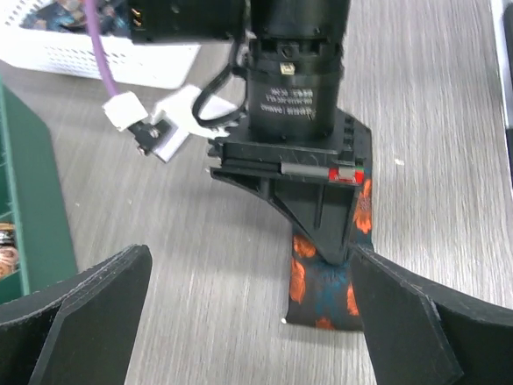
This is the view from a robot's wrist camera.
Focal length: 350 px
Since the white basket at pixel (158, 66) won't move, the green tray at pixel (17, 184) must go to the right in the image to meet it.
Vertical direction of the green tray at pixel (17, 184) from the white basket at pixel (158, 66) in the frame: down
